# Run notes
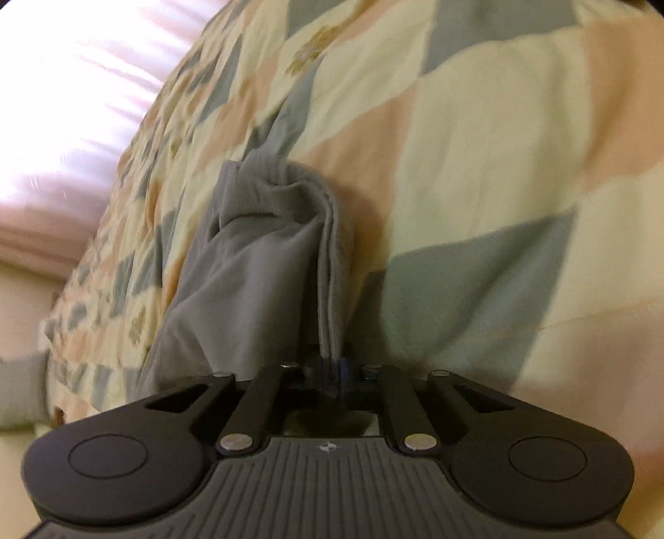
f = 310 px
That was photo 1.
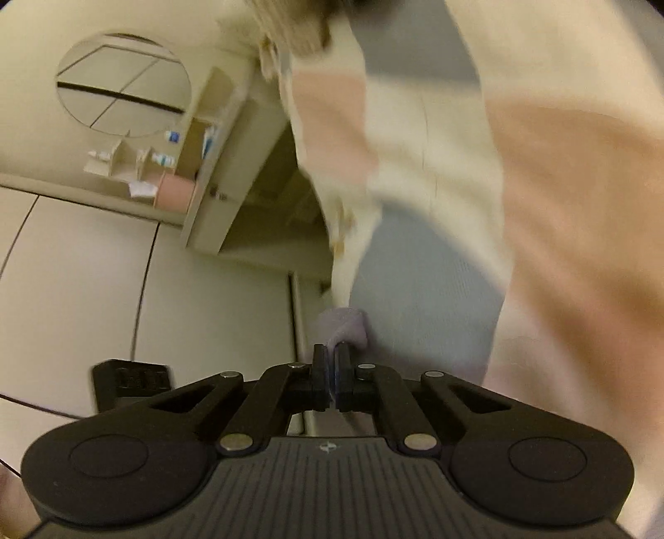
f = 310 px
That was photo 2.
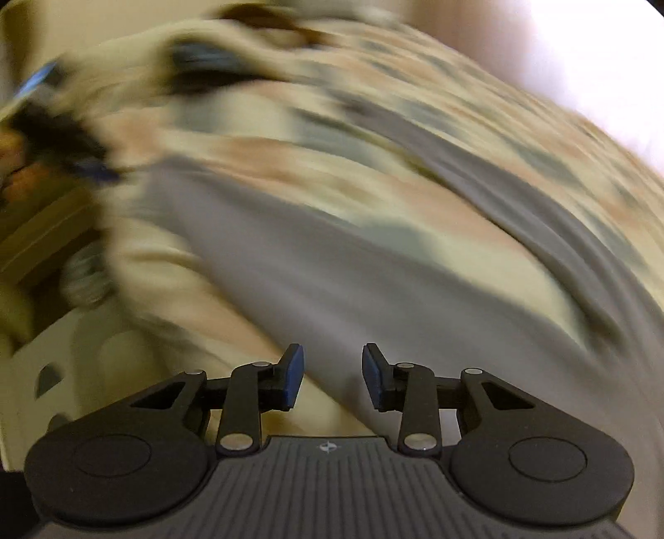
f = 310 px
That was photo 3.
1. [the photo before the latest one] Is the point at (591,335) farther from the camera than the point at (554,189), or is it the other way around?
The point at (554,189).
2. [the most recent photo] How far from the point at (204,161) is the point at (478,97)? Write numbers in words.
Seventy-nine centimetres.
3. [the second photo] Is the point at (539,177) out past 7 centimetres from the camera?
Yes.
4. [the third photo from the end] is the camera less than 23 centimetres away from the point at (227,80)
No.
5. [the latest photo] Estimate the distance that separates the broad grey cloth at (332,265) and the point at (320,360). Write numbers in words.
Ten centimetres.
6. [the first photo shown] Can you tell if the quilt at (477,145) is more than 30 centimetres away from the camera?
No.
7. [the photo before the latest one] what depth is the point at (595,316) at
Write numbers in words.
Eleven centimetres.
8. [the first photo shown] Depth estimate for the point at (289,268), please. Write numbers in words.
Fifteen centimetres.
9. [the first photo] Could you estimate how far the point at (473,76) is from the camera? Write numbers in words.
Fifteen centimetres.
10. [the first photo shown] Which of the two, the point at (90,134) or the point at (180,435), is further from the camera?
The point at (90,134).
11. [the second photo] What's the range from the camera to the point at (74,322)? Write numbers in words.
Eighty-four centimetres.
